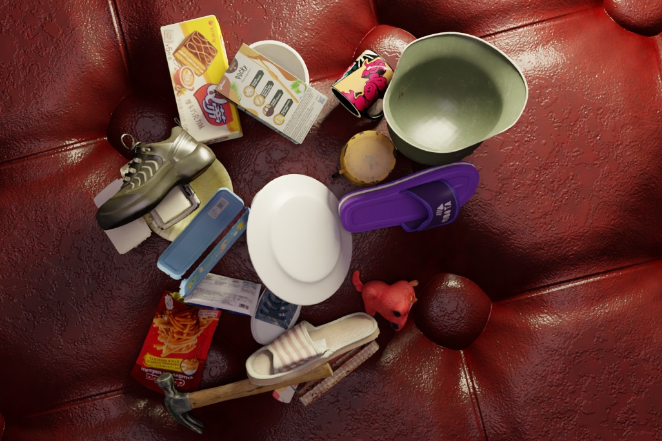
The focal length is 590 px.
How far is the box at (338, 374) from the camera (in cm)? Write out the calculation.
Edges: (299, 400), (376, 341)
Physical span across the view ≈ 18.5 cm
Span in the image = √((376 − 299)² + (400 − 341)²) = 97 px
Distance = focal length × physical span / span in the image = 590 × 18.5 / 97 = 112.5 cm
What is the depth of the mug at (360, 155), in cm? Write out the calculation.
Edges: (339, 158), (396, 158)
Physical span across the view ≈ 10.6 cm
Span in the image = 396 − 339 = 57 px
Distance = focal length × physical span / span in the image = 590 × 10.6 / 57 = 109.7 cm
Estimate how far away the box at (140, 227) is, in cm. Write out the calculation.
Edges: (104, 233), (189, 185)
Physical span across the view ≈ 18.3 cm
Span in the image = √((189 − 104)² + (233 − 185)²) = 98 px
Distance = focal length × physical span / span in the image = 590 × 18.3 / 98 = 110.2 cm
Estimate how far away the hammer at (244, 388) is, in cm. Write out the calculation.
Edges: (155, 382), (332, 372)
Physical span across the view ≈ 33.5 cm
Span in the image = √((332 − 155)² + (382 − 372)²) = 177 px
Distance = focal length × physical span / span in the image = 590 × 33.5 / 177 = 111.7 cm
